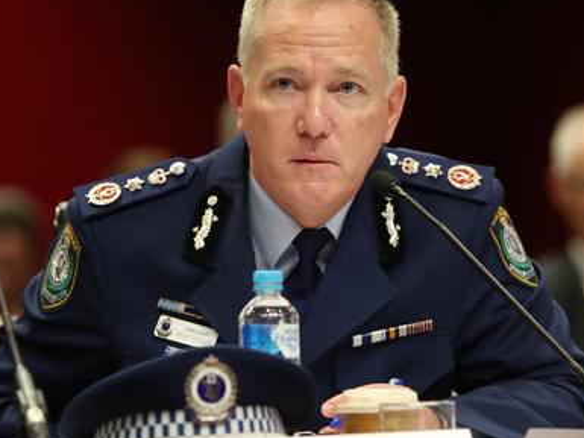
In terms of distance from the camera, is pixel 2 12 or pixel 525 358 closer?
pixel 525 358

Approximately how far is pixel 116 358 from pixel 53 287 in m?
0.15

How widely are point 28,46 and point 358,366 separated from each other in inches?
378

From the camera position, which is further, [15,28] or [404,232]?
[15,28]

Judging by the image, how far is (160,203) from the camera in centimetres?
621

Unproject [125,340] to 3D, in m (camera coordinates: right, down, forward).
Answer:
(-0.26, 0.19, 5.89)

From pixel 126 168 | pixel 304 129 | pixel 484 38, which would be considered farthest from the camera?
pixel 484 38

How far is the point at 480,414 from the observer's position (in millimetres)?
5518

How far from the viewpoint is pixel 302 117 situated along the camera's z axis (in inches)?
227

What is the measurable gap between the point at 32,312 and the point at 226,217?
1.22ft

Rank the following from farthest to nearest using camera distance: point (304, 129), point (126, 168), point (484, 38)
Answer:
point (484, 38)
point (126, 168)
point (304, 129)

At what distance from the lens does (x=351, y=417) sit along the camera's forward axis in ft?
15.4

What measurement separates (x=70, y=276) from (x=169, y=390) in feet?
5.52

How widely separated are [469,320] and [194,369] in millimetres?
1907

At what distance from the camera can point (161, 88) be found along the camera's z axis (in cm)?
1608

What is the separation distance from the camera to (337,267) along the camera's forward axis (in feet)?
19.6

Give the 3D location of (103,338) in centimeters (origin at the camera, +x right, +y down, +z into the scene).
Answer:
(-30, 19, 593)

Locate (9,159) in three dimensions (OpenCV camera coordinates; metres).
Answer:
(-1.16, -0.24, 15.32)

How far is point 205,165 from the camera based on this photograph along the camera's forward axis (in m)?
6.35

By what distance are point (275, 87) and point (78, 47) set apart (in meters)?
9.89

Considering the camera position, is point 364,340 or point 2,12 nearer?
point 364,340

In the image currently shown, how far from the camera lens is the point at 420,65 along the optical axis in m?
17.4

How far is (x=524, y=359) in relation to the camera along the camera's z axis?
6033mm
